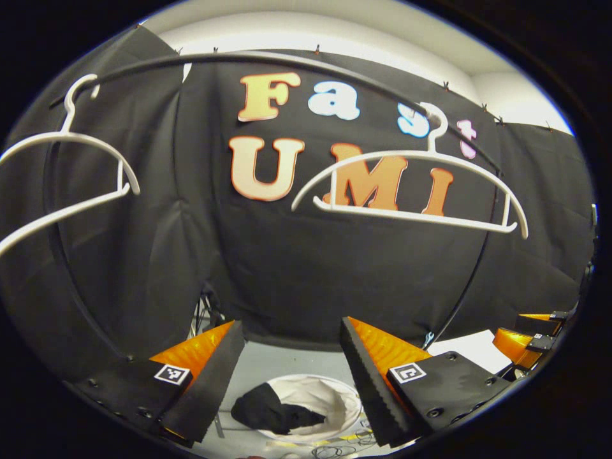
* **the point at (301, 114)-to-point at (313, 328) depth gap (inches):** 13.7
* **camera depth of the point at (350, 125) (inches):** 29.8
* **the point at (356, 296) camera distance (inches):** 39.5
* **which farther the point at (223, 197) or the point at (295, 316):** point at (295, 316)
